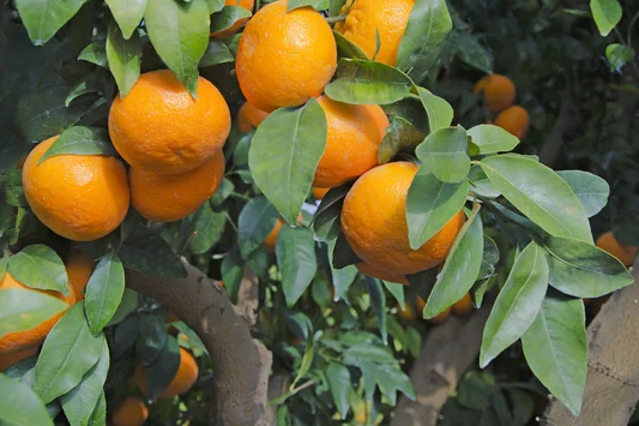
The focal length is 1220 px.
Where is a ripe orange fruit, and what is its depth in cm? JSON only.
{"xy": [168, 124], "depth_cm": 75.2}
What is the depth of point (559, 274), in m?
0.781
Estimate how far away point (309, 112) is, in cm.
75.5
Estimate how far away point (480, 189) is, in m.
0.781
